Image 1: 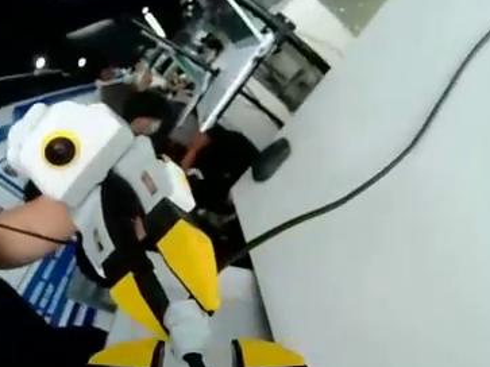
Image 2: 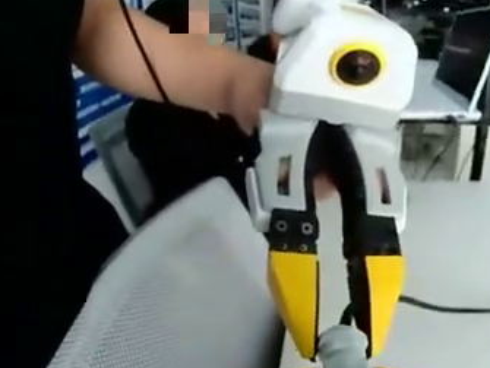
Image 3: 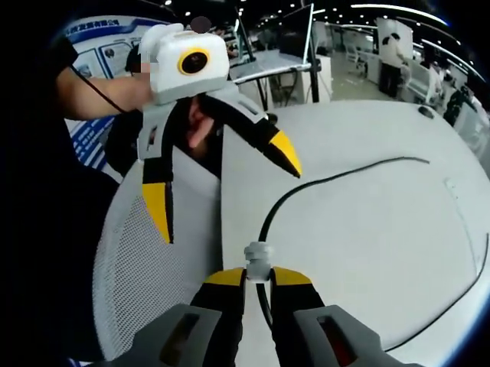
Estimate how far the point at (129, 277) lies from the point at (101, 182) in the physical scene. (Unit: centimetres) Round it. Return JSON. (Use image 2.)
{"result_cm": 113}
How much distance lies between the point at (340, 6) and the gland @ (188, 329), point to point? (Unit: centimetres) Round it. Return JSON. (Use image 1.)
{"result_cm": 402}
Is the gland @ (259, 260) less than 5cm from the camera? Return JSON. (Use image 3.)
{"result": false}
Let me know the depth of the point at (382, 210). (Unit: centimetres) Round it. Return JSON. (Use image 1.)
{"result_cm": 29}
